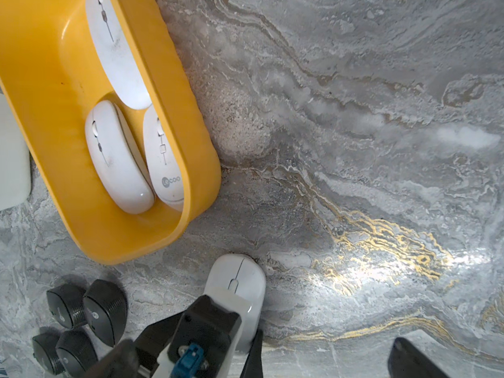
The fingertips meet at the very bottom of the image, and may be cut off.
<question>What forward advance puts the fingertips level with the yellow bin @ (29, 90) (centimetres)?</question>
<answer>22.1</answer>
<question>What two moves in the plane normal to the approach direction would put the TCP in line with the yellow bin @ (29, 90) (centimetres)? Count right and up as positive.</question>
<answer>[-23.8, 6.0]</answer>
